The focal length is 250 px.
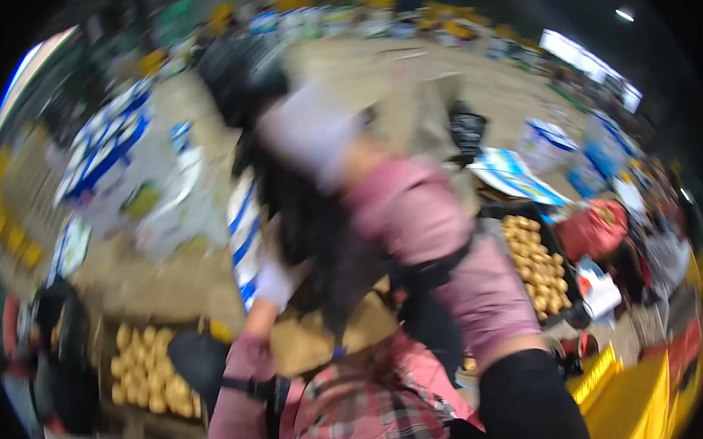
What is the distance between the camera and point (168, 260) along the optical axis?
2.874 ft

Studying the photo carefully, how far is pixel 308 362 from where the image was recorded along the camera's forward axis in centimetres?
40.8

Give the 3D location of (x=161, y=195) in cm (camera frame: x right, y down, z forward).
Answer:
(-67.9, -10.8, 69.1)

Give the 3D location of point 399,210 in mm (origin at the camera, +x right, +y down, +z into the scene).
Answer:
(41, -8, 204)

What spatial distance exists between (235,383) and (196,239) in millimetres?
817

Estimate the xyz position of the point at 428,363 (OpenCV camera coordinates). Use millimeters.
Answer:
(161, 290, 423)

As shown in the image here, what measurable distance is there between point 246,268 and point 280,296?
0.234 metres

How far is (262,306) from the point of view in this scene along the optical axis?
0.379 metres

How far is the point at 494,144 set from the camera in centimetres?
166.3

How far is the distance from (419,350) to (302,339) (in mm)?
241

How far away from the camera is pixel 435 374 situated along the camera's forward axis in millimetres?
413

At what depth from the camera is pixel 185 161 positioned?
89.2 cm

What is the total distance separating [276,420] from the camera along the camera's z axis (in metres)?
0.320

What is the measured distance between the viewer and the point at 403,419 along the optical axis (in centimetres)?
21.2

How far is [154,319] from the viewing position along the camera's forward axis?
0.619 metres
